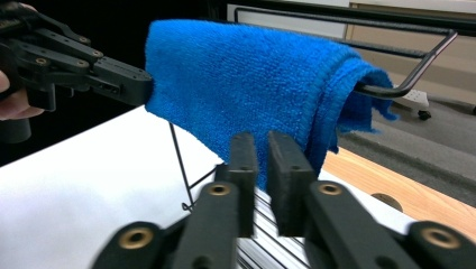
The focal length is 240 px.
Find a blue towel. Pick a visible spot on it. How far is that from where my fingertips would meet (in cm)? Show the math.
Where the fingertips would meet: pixel (256, 148), depth ≈ 11.2 cm
Blue towel: pixel (255, 80), depth ≈ 11.2 cm
Forward = object depth − fingertip depth = 11.2 − 11.2 = 0.0 cm
Right of the fingertips ≈ -0.1 cm
Down from the fingertips ≈ -3.1 cm
Straight-line distance = √(forward² + right² + down²) = √(0.0² + (-0.1)² + (-3.1)²) = 3.1 cm
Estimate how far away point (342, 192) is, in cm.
6.6
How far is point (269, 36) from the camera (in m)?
0.130
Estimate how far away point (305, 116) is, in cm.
9.5
